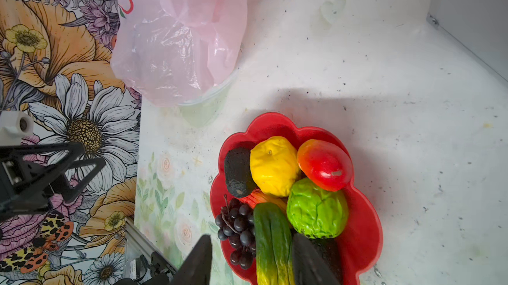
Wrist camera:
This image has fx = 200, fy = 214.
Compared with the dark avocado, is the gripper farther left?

no

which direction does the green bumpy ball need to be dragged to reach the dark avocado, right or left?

left

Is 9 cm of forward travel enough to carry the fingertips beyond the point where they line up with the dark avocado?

no

